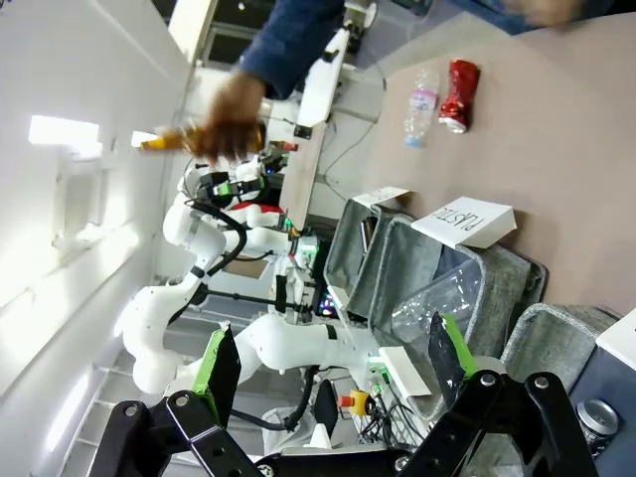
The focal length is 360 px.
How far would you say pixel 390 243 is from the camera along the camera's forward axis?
60.5 cm

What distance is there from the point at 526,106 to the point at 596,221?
203 millimetres

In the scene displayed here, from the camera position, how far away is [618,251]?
235 mm

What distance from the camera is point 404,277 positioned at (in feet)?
1.99

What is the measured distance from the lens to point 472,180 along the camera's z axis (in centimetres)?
52.8

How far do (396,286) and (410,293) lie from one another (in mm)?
29

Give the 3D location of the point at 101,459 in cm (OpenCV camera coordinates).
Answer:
(-5.4, 5.4, 7.1)

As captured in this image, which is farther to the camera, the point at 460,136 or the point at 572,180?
the point at 460,136

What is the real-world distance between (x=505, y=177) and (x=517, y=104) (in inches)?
4.14

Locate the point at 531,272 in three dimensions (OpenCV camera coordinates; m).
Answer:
(0.244, 0.026, 0.350)

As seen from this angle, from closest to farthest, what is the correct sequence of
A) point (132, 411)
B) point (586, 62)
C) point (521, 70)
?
point (132, 411), point (586, 62), point (521, 70)

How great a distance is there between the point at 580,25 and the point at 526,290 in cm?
32.0

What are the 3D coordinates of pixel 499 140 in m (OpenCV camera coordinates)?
(0.272, -0.156, 0.457)

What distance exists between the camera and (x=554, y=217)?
1.092 ft

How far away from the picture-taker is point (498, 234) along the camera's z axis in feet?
1.28

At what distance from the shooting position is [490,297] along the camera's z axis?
335mm

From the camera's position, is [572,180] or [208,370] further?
[572,180]

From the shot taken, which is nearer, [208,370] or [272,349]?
[208,370]

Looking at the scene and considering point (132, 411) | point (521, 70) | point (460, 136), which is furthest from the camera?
point (460, 136)

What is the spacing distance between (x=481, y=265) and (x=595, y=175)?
0.15m

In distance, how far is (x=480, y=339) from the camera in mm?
346

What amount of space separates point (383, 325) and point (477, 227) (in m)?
0.28

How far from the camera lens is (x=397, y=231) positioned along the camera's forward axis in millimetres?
600
